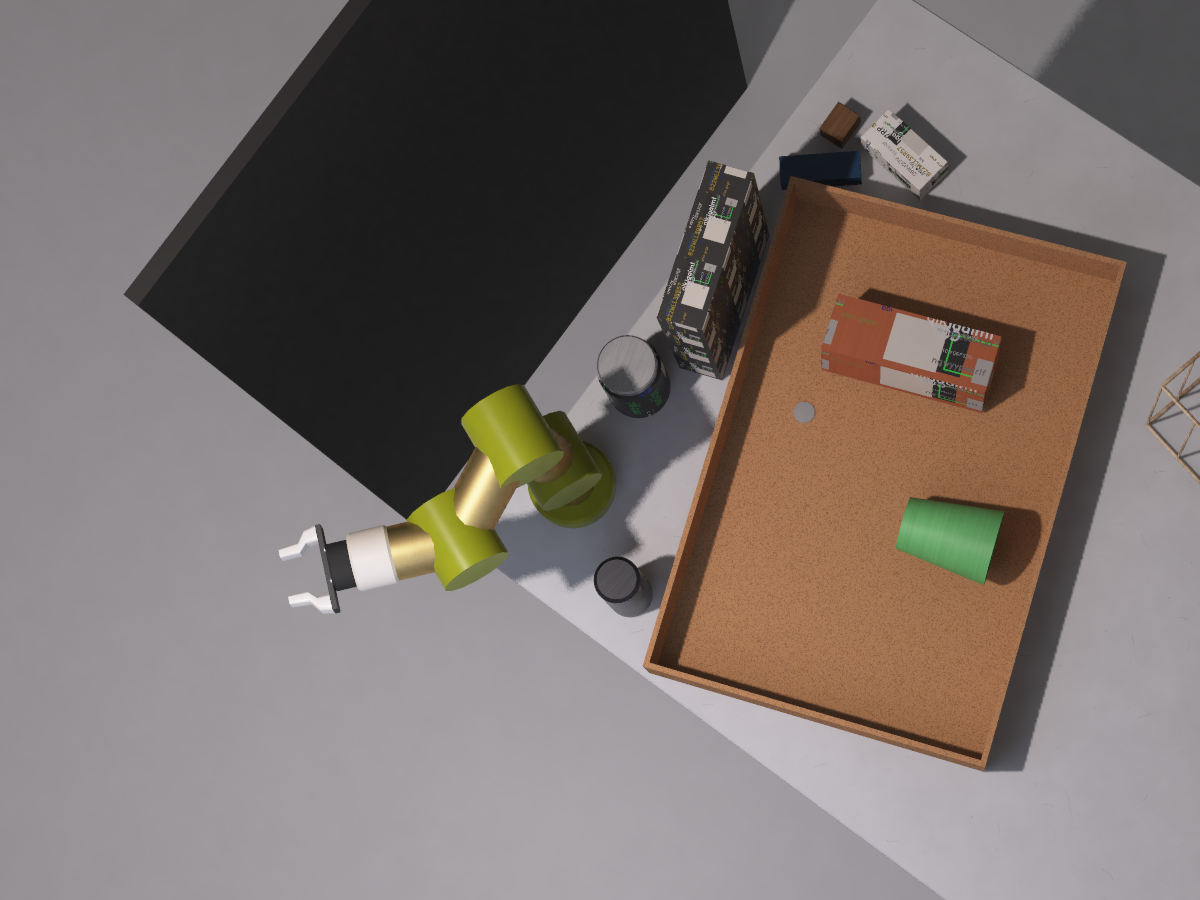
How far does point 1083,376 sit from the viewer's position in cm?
297.7

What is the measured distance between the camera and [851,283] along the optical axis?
303.4 cm

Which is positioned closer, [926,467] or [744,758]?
[926,467]

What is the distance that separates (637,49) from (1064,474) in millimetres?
945

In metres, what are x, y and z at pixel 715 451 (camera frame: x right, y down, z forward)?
(0.134, 0.002, 2.964)

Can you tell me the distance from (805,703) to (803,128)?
69.3 centimetres

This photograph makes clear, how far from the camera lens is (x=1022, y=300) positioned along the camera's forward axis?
300.3 centimetres

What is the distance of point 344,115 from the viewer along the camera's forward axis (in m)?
2.759

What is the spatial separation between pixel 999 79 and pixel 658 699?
4.046 ft

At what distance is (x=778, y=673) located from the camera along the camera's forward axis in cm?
295.7

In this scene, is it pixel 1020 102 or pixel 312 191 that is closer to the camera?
pixel 312 191

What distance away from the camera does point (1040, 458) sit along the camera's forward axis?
296.5cm

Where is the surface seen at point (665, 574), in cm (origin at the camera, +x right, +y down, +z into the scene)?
(7.7, 14.6, 300.0)

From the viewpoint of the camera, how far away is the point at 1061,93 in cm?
398.9

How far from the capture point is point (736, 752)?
152.01 inches

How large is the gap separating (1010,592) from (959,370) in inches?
10.36

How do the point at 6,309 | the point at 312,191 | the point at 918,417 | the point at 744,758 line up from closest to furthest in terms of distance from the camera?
the point at 312,191, the point at 918,417, the point at 744,758, the point at 6,309
